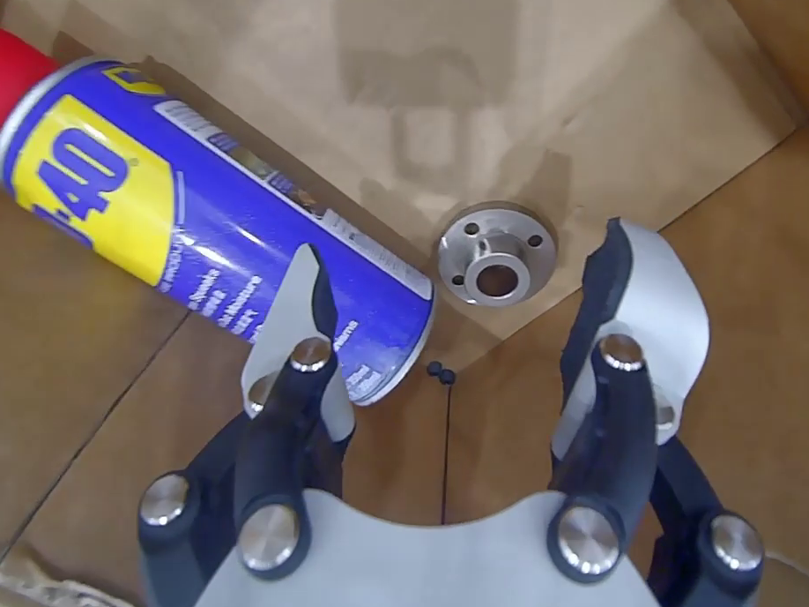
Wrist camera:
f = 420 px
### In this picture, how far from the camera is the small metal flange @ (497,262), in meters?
The small metal flange @ (497,262) sits about 0.186 m away.

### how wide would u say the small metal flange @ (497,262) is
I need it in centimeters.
The small metal flange @ (497,262): about 5.6 cm.

